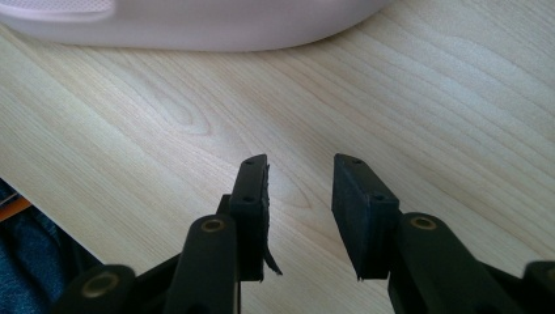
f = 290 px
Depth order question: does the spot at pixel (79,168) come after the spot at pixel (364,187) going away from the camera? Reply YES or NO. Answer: YES.
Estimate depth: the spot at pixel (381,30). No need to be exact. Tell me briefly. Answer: Somewhere near 6 in.
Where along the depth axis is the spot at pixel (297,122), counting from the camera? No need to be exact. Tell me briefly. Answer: About 7 in from the camera.
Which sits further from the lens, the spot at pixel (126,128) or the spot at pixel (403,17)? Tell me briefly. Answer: The spot at pixel (126,128) is deeper.
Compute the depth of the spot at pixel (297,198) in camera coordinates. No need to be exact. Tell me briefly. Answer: Roughly 7 in from the viewpoint.
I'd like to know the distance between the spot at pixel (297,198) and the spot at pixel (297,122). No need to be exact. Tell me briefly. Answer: 2 in
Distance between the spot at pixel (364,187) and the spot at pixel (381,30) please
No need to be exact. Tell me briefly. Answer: I'd say 5 in.
